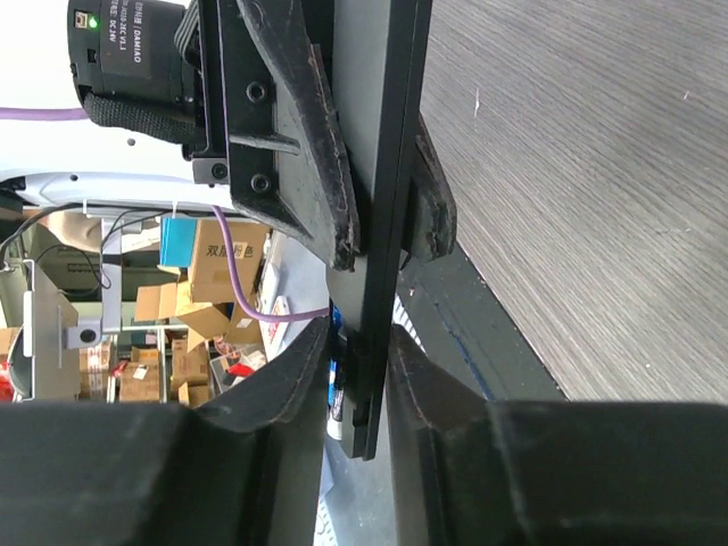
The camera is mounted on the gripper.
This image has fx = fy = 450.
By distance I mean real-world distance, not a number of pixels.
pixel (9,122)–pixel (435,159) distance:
30.7 cm
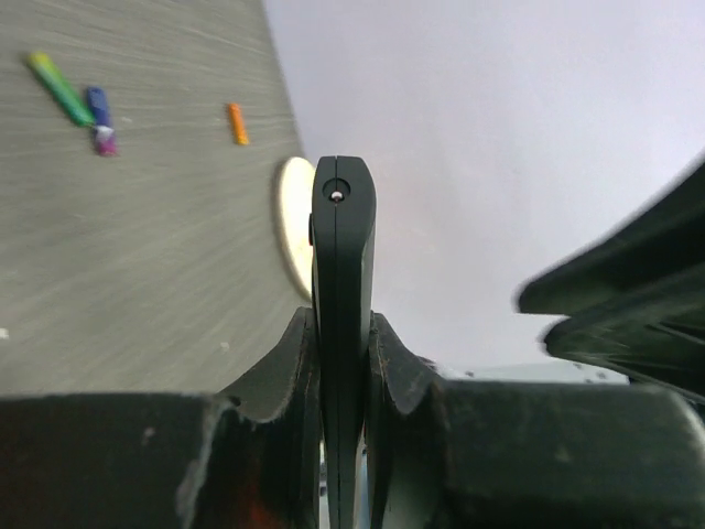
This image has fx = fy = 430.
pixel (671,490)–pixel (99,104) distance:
32.8 cm
